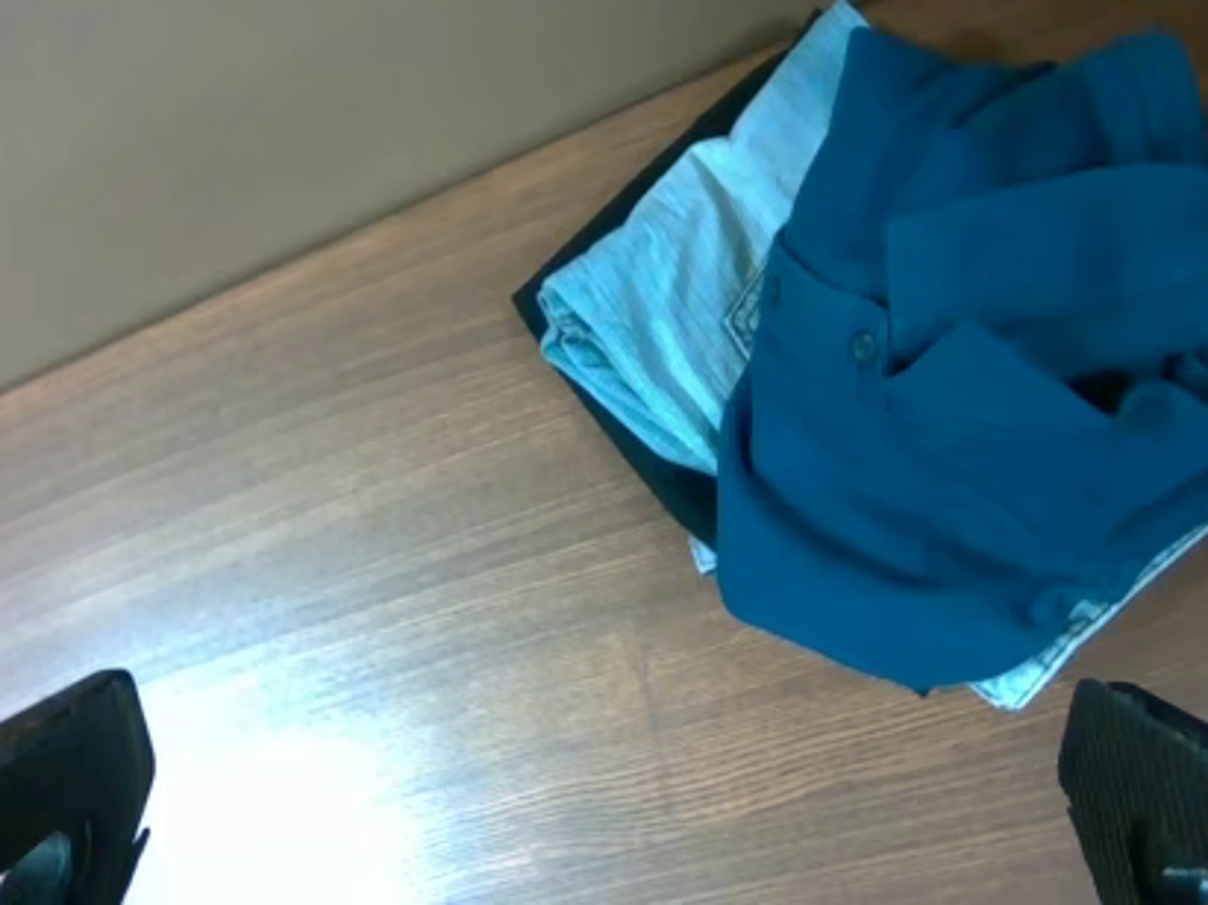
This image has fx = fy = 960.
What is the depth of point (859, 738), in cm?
43.1
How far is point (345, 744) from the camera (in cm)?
49.9
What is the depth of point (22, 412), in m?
0.637
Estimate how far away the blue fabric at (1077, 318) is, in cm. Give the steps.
True span ~ 25.0 cm
Edge pixels: (939, 684), (1180, 46)
Span in the image = sqrt((1180 - 939)**2 + (684 - 46)**2) = 682 px
Depth = focal length * true span / span in the image = 960 * 25.0 / 682 = 35.2 cm
